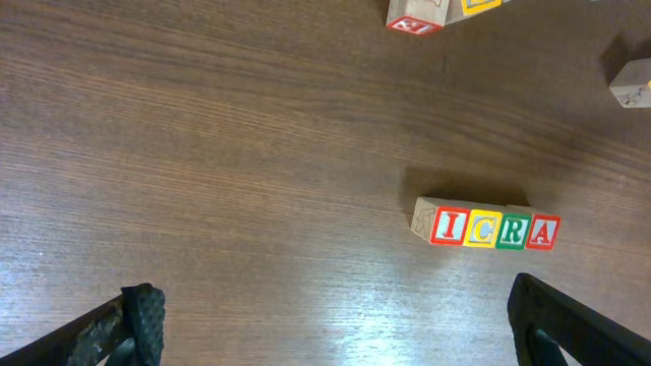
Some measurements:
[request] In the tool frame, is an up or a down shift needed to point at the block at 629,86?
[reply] up
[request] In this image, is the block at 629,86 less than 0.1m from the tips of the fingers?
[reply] no
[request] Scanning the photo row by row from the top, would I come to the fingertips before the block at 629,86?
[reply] no
